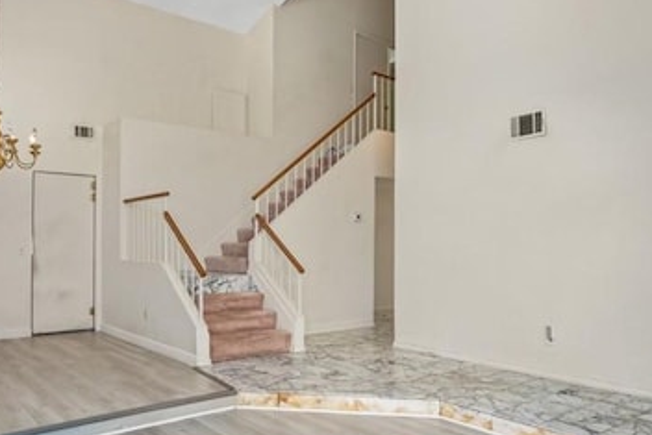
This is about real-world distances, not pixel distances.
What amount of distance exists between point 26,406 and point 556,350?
4.38m

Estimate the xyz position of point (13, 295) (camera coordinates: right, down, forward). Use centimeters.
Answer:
(-378, 94, 628)

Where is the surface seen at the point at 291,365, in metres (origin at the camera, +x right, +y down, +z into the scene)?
(-0.35, 1.43, 5.19)

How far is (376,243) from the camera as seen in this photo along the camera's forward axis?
9.25m

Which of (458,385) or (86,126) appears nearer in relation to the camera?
(458,385)

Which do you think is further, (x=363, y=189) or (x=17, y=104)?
(x=363, y=189)

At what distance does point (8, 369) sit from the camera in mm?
4837

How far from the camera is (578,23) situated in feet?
16.2

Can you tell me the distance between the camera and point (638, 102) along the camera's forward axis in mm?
4593

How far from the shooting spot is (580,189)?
4870mm

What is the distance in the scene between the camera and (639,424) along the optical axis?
381 cm

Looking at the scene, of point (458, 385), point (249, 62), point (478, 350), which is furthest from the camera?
point (249, 62)

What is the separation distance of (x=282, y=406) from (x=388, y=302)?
16.9 ft

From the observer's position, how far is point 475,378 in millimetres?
4877

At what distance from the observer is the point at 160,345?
5.65 meters

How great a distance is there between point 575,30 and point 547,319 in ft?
8.31

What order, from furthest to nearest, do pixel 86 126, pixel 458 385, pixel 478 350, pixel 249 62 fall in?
pixel 249 62
pixel 86 126
pixel 478 350
pixel 458 385

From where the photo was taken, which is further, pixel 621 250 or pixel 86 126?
pixel 86 126

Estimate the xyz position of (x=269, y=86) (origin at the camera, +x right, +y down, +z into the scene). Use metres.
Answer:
(-0.90, -2.00, 8.39)

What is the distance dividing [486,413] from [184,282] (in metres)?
3.25

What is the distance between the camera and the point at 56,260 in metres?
6.62

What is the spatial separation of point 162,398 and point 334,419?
51.9 inches

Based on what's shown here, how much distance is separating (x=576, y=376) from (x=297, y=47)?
20.3ft
